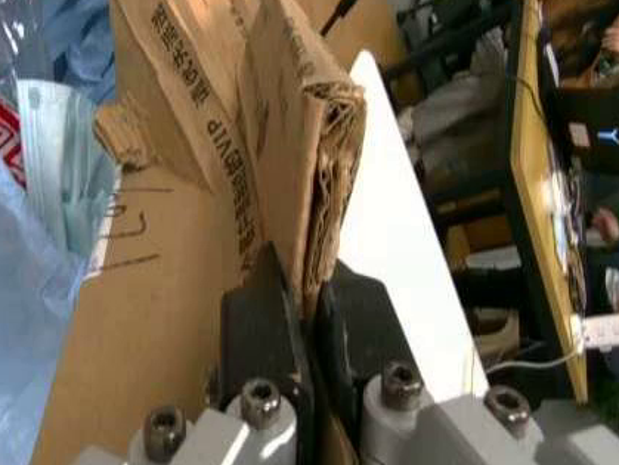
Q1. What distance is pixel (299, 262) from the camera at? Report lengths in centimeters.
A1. 11.8 cm

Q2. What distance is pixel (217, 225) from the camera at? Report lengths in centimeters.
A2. 16.2 cm

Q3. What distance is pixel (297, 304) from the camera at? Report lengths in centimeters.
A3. 11.4 cm

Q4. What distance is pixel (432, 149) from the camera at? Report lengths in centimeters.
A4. 230.3 cm

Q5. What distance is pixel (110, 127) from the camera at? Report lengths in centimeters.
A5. 18.2 cm

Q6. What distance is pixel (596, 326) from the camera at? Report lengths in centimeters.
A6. 163.2 cm

